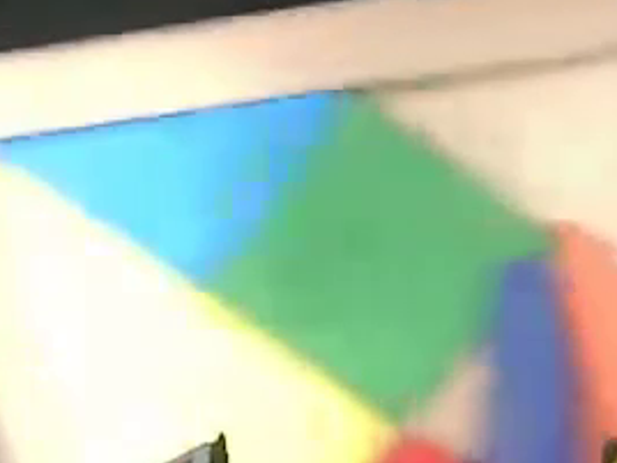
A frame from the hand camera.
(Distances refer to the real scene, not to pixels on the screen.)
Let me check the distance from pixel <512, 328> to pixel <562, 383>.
1.1 cm
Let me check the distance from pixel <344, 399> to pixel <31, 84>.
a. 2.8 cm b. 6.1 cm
b
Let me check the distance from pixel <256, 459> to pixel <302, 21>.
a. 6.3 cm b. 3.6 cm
a
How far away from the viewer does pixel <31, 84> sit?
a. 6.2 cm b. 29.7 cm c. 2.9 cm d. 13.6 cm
d
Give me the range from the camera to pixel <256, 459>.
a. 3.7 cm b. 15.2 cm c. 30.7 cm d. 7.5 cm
b
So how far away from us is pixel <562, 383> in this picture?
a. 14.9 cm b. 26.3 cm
a
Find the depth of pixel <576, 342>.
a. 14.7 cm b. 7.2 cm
a
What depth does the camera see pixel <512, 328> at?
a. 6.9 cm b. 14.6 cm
b
